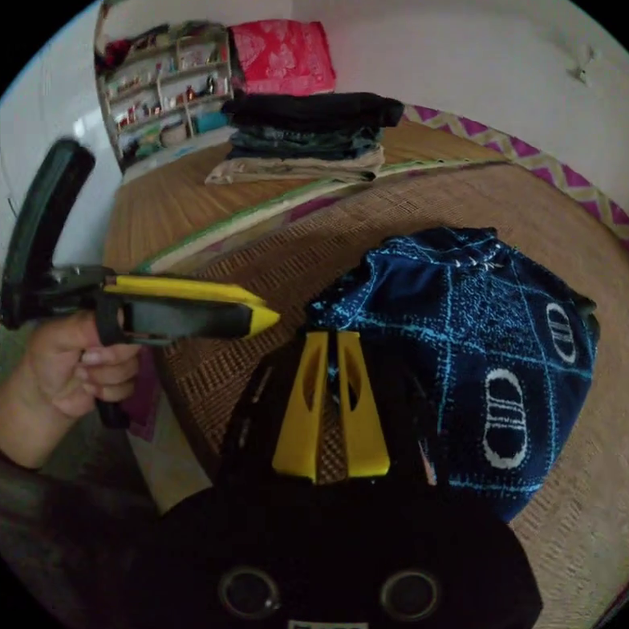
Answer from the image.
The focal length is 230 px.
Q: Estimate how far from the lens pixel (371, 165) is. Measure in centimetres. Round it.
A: Approximately 56 cm.
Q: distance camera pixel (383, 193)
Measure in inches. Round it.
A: Approximately 21 in.
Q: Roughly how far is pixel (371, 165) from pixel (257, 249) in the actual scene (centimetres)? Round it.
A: Approximately 43 cm.
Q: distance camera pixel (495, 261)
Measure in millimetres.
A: Approximately 334 mm.
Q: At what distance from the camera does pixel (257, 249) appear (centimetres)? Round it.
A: Approximately 41 cm.
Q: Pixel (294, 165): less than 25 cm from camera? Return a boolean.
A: False
